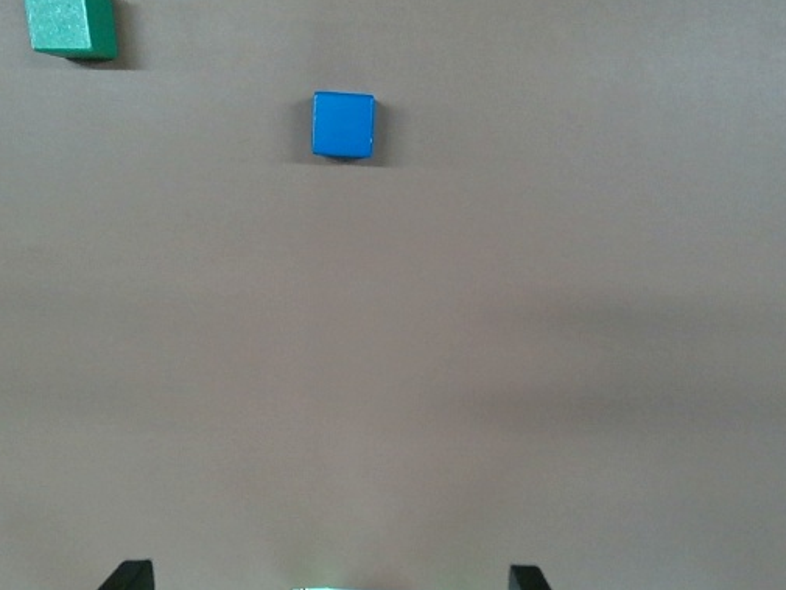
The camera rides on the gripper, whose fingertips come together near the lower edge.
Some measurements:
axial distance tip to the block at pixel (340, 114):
0.363 meters.
